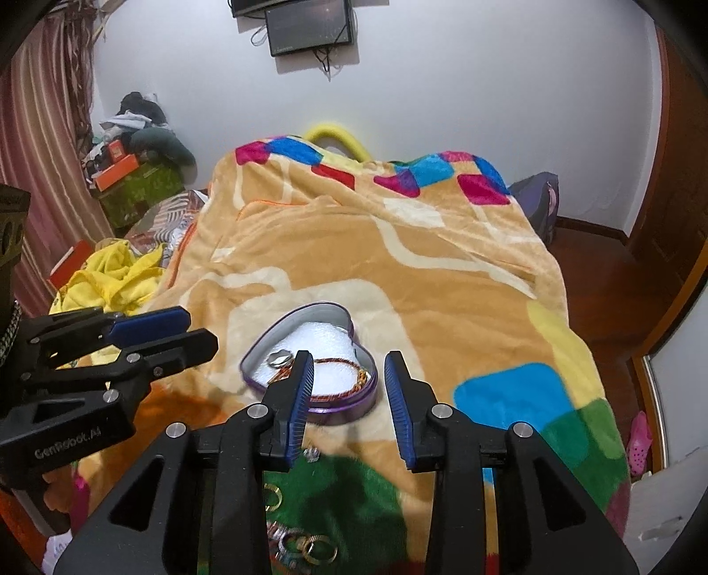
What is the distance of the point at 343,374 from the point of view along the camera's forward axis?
19.6 cm

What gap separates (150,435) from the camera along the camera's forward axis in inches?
5.94

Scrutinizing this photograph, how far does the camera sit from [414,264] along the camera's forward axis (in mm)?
284

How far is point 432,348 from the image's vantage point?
0.217m

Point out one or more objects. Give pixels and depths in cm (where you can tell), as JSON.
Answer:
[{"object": "striped curtain", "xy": [40, 132]}, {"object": "orange-tan plush blanket", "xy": [398, 265], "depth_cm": 28.4}, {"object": "dark monitor", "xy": [309, 24]}]

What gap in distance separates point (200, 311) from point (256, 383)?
0.454 ft

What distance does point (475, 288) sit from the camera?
0.853 ft

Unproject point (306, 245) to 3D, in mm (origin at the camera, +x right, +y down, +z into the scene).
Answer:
(-44, -54, 310)

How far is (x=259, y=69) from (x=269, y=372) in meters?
1.497

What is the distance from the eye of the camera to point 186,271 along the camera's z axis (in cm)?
47.6

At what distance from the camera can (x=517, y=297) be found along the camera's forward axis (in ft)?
0.808

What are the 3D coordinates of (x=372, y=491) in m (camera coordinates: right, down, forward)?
(0.017, 0.120, 0.133)

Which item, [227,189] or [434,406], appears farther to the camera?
[227,189]

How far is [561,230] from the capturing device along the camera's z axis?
1.293 metres

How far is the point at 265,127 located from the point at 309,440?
5.016 ft

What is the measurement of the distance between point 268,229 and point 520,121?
1.393 metres

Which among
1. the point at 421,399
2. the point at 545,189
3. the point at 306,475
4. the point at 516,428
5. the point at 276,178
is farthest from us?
the point at 545,189

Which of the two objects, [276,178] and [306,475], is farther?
[276,178]
